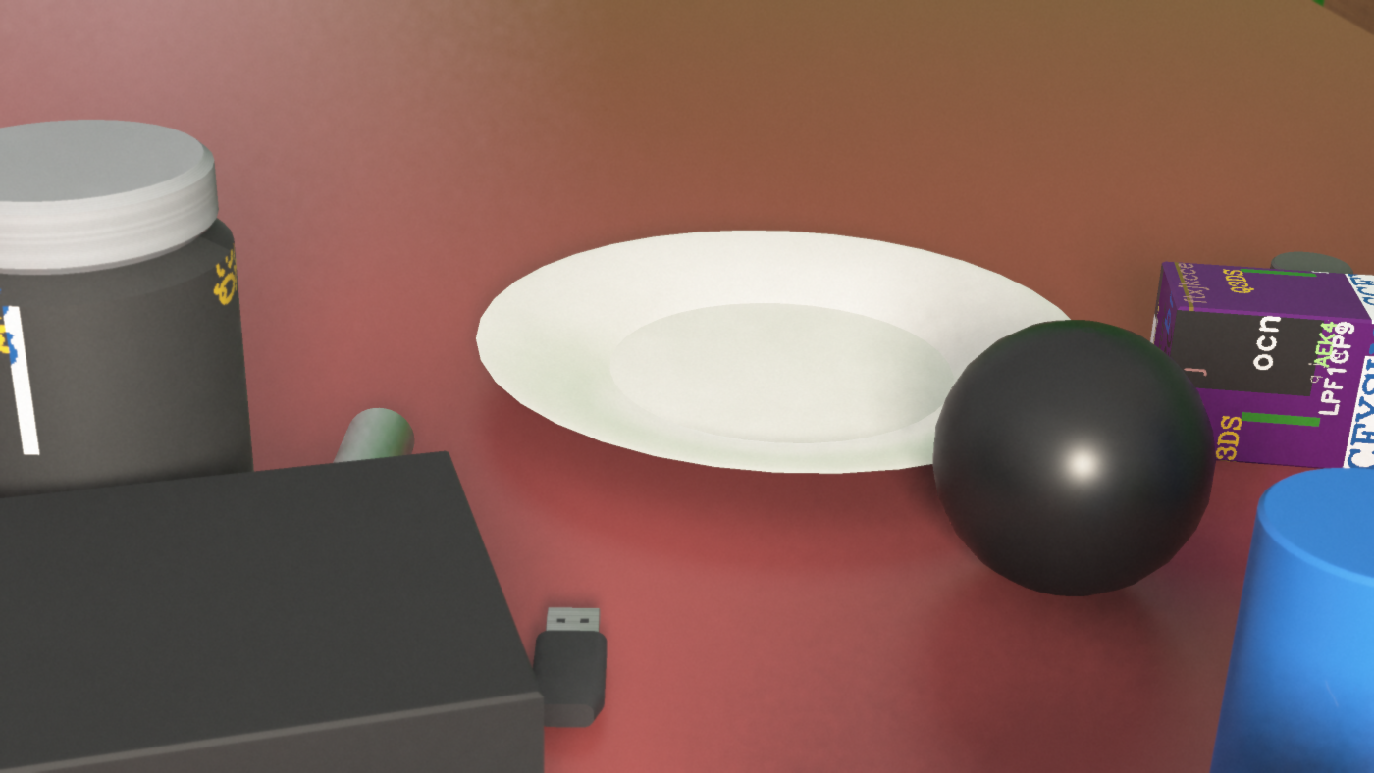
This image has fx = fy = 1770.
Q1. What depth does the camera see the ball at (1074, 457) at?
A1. approx. 39.2 centimeters

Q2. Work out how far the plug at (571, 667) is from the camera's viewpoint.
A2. approx. 38.3 centimeters

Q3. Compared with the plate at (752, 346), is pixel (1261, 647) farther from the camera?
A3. no

